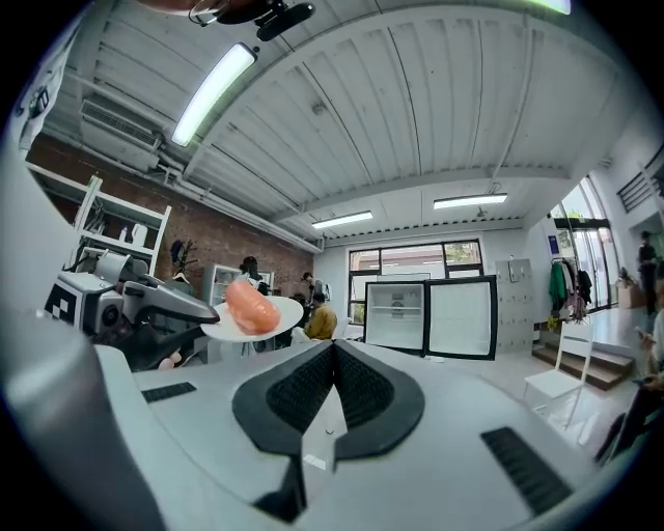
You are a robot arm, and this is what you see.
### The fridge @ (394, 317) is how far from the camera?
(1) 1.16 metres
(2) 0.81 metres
1

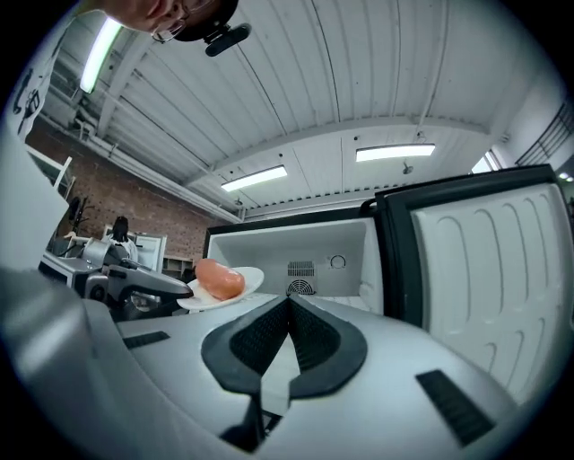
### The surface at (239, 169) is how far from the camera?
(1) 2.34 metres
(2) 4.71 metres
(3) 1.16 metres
1

